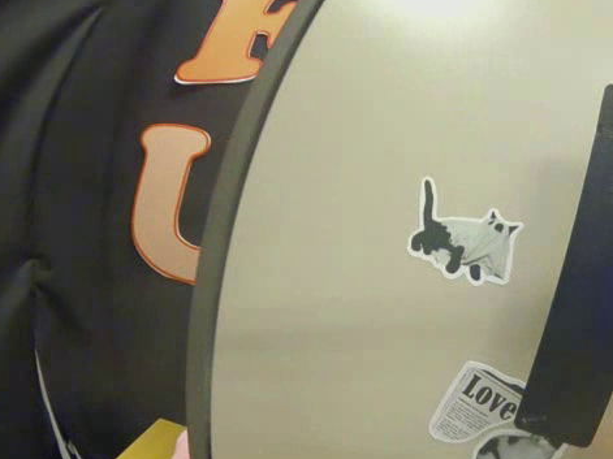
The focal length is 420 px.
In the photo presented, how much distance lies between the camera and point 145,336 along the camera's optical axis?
74.0 centimetres

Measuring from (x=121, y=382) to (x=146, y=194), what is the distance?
1.370 feet

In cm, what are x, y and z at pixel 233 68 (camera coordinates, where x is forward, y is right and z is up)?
(73.4, -16.2, 33.9)

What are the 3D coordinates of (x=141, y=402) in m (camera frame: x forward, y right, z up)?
(0.752, -0.375, -0.367)

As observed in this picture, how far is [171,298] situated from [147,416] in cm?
29.9

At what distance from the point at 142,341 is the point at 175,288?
0.485ft

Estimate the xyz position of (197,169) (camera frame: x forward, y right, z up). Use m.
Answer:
(0.721, -0.200, 0.120)

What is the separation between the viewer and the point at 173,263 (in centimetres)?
72.5

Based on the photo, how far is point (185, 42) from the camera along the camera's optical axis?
763 millimetres

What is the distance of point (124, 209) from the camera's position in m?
0.751

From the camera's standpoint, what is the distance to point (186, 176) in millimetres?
725

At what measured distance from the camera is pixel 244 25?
74.6 centimetres

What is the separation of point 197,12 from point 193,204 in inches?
18.83

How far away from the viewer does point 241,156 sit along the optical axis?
0.680 ft

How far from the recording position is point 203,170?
719 millimetres

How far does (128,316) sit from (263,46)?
2.003ft

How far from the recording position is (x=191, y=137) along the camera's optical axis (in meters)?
0.727
